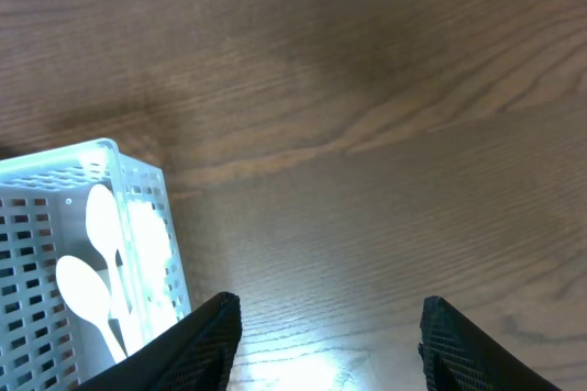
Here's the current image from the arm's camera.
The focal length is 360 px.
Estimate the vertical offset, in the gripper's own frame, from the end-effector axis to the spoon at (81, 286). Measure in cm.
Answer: down: 12.9
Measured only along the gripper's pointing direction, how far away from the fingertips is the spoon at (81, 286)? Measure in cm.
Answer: 17.0
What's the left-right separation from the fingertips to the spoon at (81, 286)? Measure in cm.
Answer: left: 21.3
